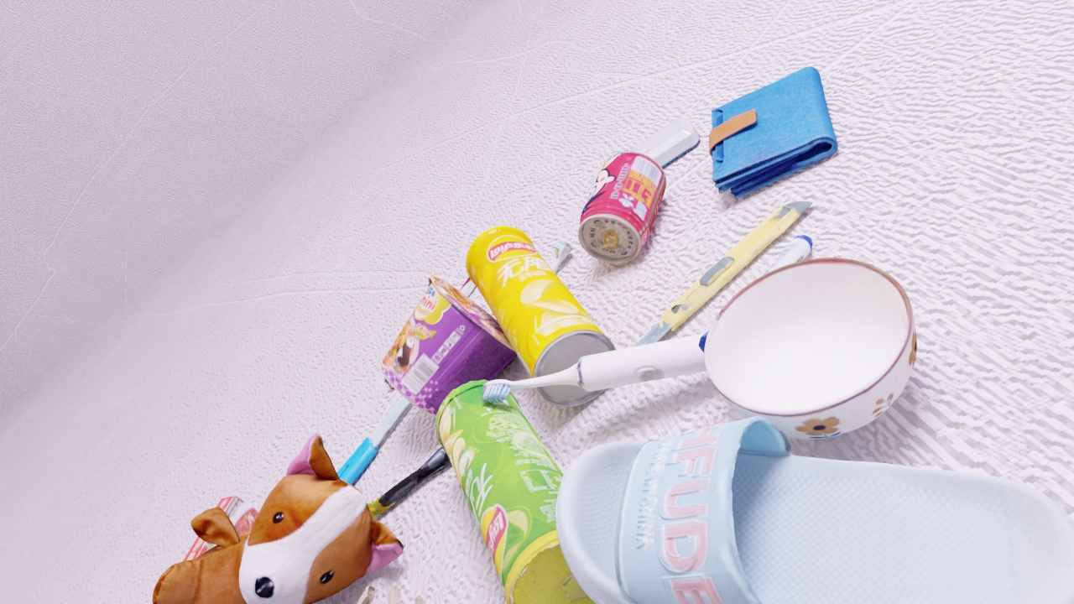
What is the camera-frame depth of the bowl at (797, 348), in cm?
44.2
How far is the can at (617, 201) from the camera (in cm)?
72.5
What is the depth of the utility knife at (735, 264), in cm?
60.5
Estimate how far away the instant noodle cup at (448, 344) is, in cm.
71.4
